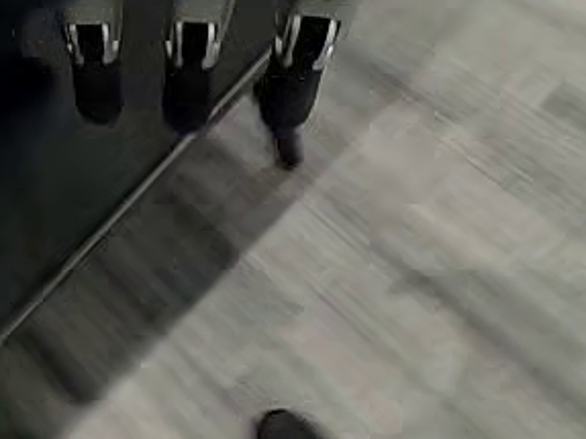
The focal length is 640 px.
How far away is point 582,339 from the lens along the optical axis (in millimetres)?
627

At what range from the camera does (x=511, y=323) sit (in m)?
0.64

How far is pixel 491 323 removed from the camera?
2.094ft

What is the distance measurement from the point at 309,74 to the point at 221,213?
55.0cm

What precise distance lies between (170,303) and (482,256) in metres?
0.30

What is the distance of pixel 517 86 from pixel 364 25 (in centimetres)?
16.8

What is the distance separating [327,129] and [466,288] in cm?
21.4

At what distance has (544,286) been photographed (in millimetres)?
646

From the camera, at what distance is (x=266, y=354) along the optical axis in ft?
2.11

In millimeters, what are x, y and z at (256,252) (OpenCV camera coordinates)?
(-39, 34, 682)

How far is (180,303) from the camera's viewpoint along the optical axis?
0.67m

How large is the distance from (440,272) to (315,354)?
139 millimetres

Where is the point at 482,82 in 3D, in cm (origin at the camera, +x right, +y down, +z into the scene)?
(18.1, -13.4, 72.2)

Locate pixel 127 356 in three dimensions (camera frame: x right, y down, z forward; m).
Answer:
(-0.172, 0.145, 0.655)

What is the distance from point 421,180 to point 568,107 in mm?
147

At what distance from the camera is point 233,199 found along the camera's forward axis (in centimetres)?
70.7

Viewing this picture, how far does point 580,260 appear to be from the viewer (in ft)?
2.14

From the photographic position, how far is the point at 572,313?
25.03 inches
